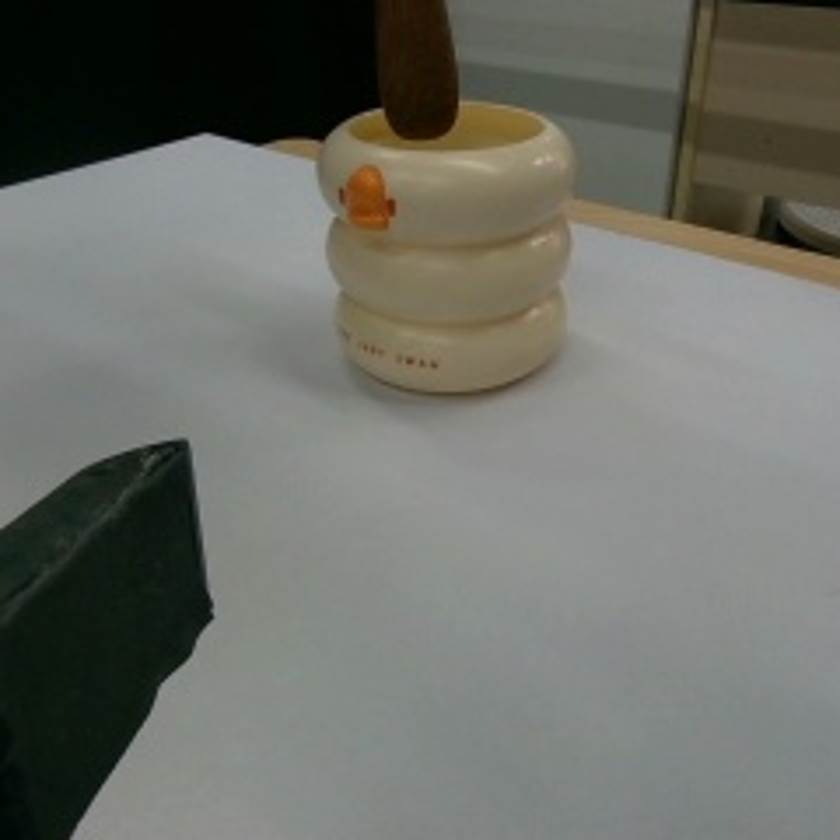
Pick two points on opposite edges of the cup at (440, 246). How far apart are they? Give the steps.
Actual size ≈ 9.7 cm
Edges: (327, 246), (568, 246)
Size in pixels = 568 - 327 = 241 px
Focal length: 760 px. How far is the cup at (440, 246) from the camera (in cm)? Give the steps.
Depth = focal length * actual size / size in pixels = 760 * 9.7 / 241 = 30.6 cm
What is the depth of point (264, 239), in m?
0.465
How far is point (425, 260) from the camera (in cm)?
28.3
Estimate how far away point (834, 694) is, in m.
0.199
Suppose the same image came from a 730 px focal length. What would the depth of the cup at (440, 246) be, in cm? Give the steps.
Depth = focal length * actual size / size in pixels = 730 * 9.7 / 241 = 29.4 cm
